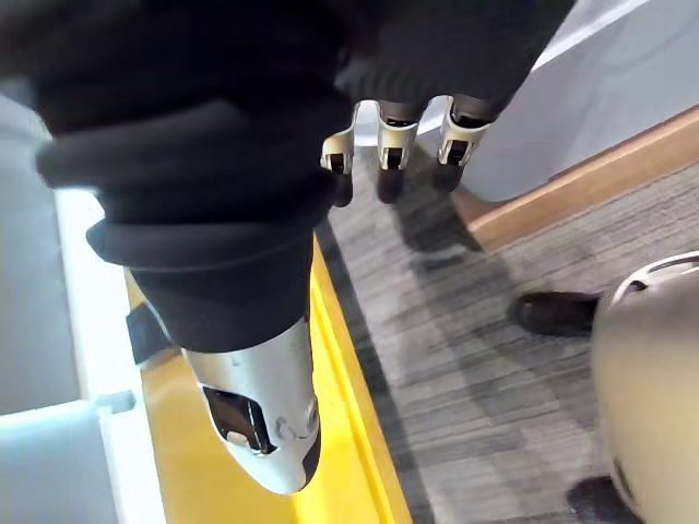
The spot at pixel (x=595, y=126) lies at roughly 10.7 inches from the camera.
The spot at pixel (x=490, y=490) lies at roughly 21.7 inches from the camera.
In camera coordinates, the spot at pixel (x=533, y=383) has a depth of 20.8 inches.
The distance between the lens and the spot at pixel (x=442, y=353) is 23.7 inches.
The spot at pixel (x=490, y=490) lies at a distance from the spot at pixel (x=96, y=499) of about 33.5 inches.
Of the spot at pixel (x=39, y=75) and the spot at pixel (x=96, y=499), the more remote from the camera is the spot at pixel (x=96, y=499).
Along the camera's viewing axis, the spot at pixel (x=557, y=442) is 20.0 inches out.
